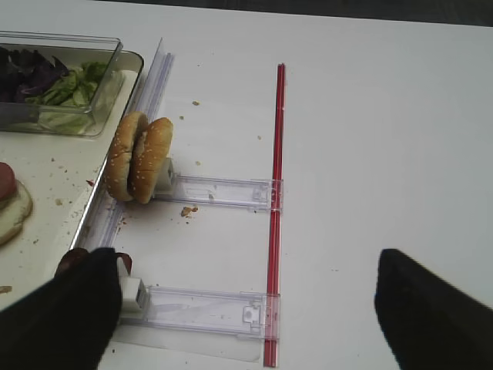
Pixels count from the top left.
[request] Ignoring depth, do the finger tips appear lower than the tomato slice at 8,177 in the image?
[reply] Yes.
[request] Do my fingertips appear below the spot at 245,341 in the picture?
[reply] No.
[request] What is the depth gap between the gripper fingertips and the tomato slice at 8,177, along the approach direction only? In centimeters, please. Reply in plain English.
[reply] The tomato slice at 8,177 lies ahead of the gripper tips, along the gripper axis, by 25.9 centimetres.
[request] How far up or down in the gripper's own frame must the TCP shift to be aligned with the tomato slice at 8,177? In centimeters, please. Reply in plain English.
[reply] In the gripper frame, the vertical correction needed to align with the tomato slice at 8,177 is 7.1 centimetres down.
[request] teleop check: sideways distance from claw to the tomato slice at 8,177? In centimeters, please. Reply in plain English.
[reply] The lateral offset of the tomato slice at 8,177 from the gripper fingertips is 24.2 centimetres left.
